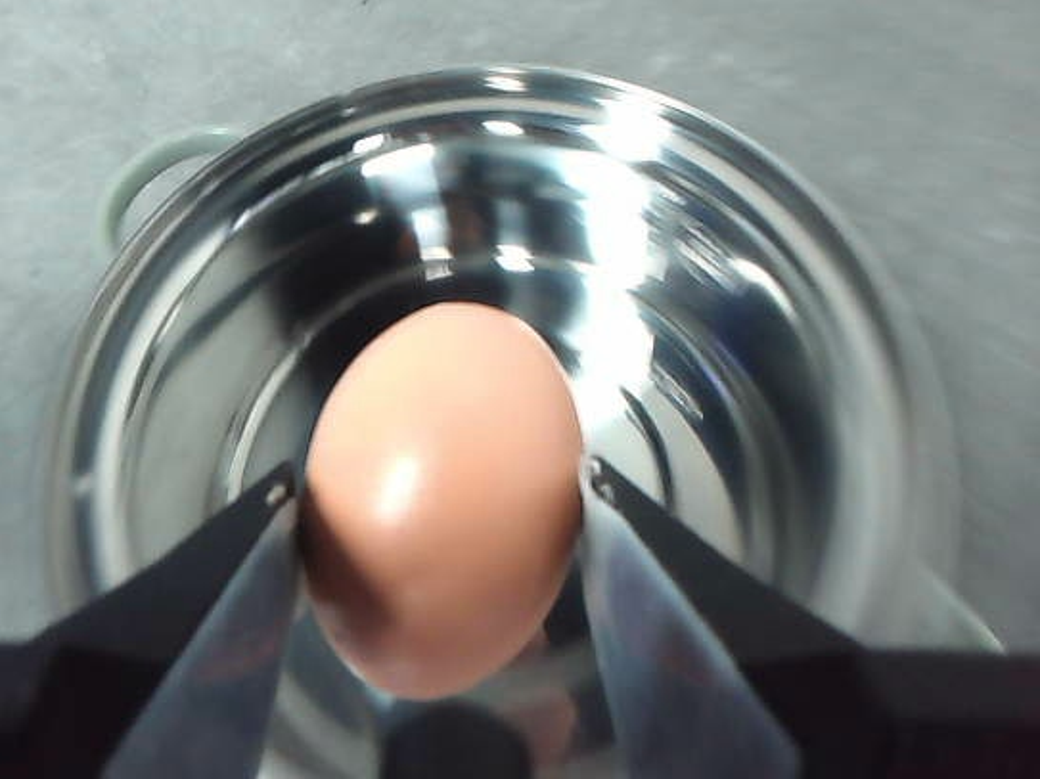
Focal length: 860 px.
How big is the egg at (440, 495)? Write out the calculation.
Physical span ≈ 5.6 cm
Endpoints: (435, 698), (446, 302)
Span in pixels = √((446 − 435)² + (698 − 302)²) = 396 px
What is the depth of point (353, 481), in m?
0.114
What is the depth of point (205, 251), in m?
0.288
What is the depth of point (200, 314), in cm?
29.1
